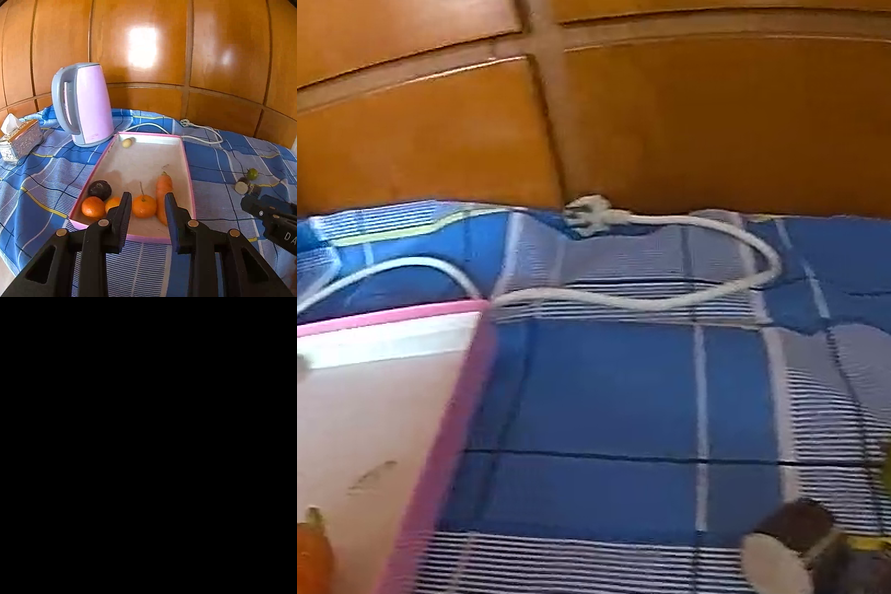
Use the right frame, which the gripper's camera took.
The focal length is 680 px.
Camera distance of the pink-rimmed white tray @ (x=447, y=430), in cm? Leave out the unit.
28.2
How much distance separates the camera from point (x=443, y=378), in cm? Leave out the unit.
35.7
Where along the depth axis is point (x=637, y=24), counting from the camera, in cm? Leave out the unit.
47.1
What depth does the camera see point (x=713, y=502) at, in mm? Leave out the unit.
267
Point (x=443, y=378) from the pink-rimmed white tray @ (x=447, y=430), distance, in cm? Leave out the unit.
7.8
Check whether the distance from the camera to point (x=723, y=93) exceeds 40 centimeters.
Yep
